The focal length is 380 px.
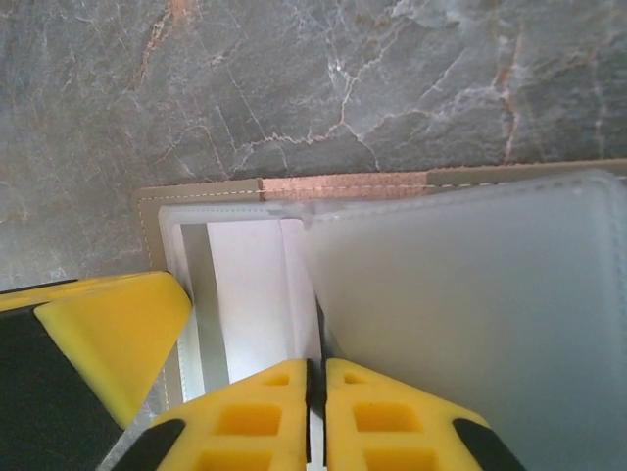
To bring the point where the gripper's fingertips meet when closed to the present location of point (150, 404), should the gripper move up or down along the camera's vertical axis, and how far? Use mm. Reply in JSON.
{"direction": "down", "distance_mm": 40}

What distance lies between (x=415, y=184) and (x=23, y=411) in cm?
9.5

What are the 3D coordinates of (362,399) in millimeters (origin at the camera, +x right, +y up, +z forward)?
(8, -31, 70)

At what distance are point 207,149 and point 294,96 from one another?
3.4cm

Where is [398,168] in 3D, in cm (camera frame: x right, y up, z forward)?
(1.7, 1.3, 7.9)

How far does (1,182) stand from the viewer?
0.658ft

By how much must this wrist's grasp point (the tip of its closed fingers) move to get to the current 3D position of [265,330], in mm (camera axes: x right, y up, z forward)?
(-14, 9, 9)

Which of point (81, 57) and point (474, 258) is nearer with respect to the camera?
point (474, 258)

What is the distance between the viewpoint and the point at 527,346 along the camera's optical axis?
6.8 cm

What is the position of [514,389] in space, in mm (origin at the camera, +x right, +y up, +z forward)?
(37, -29, 71)

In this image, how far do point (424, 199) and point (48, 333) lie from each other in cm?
8.5

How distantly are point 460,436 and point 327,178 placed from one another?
57 mm

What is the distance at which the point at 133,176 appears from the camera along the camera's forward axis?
0.132m

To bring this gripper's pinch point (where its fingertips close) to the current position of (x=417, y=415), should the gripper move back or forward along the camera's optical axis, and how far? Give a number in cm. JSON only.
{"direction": "back", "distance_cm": 2.8}

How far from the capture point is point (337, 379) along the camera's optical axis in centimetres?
7.8

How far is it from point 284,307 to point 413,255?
37mm

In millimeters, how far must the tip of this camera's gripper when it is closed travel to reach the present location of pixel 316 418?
11

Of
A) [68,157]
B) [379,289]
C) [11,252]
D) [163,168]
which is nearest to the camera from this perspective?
[379,289]

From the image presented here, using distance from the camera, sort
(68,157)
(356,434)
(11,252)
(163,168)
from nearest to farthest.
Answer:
(356,434) < (163,168) < (68,157) < (11,252)

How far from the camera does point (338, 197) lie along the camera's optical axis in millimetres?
88

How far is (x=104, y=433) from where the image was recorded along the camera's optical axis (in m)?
0.088

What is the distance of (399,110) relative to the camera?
76 millimetres

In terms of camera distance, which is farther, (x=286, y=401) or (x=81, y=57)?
(x=81, y=57)

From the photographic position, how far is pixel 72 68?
0.452 feet

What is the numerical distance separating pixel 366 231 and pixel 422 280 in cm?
1.5

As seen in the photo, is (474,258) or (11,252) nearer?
(474,258)

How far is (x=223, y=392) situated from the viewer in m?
0.072
